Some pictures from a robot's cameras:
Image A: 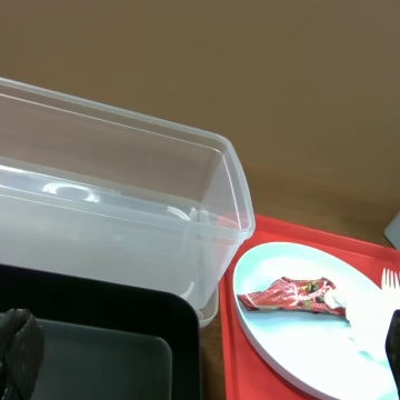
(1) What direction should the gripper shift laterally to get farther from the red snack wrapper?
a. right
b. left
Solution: b.
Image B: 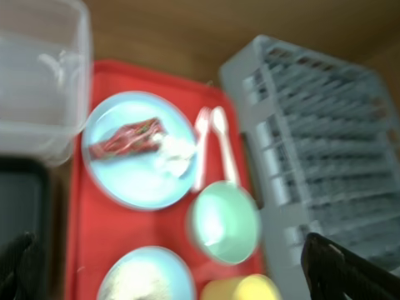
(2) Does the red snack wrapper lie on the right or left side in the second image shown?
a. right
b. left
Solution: b.
